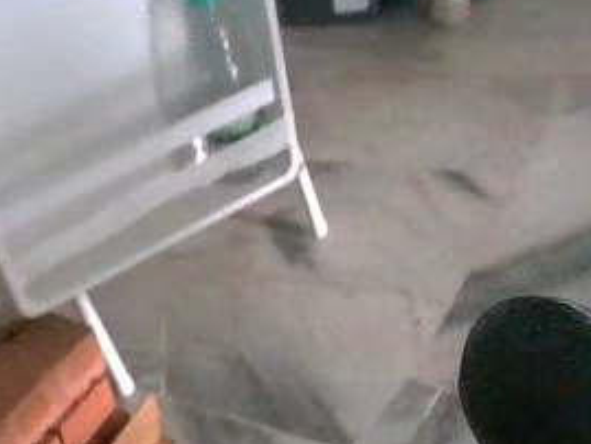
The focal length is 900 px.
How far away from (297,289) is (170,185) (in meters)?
0.418

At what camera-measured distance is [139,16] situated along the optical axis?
2.951 feet

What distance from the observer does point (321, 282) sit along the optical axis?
1272mm

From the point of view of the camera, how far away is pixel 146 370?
1.171 meters

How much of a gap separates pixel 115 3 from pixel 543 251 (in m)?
0.683

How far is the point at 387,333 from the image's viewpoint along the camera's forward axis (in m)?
1.175

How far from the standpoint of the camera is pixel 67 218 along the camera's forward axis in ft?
2.799

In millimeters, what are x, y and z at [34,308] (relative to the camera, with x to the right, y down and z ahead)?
(-255, 84, 849)

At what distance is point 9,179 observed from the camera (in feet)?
2.868

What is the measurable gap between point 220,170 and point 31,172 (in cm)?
19.2

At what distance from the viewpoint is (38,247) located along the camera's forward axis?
32.75 inches

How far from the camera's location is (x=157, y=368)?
1.172 meters

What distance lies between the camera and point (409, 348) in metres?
1.144

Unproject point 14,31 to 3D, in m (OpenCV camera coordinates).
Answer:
(-0.262, -0.178, 0.822)

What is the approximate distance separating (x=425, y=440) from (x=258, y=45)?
0.472 metres

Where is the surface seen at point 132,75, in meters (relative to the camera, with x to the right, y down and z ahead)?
(-0.168, -0.150, 0.921)

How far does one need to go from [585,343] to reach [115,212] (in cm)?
78.9

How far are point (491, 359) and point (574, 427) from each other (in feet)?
0.086
